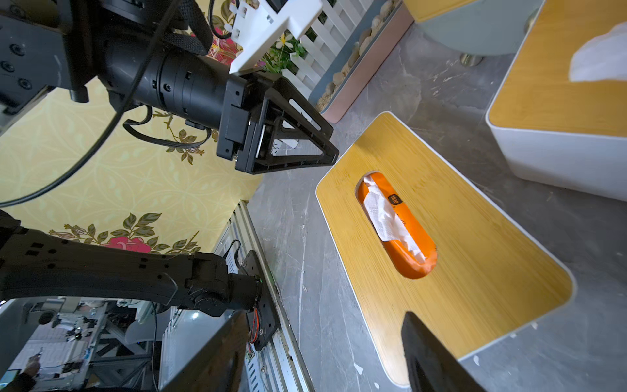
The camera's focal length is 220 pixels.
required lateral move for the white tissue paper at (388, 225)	Right
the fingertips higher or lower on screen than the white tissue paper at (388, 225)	Lower
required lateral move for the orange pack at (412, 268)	Right
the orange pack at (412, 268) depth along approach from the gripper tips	7.1 centimeters
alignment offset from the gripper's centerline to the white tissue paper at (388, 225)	Right: 6.0 centimeters; down: 2.2 centimeters
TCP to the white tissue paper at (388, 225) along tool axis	10.4 centimeters
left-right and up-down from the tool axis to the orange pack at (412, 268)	Right: 7.2 centimeters; down: 3.8 centimeters
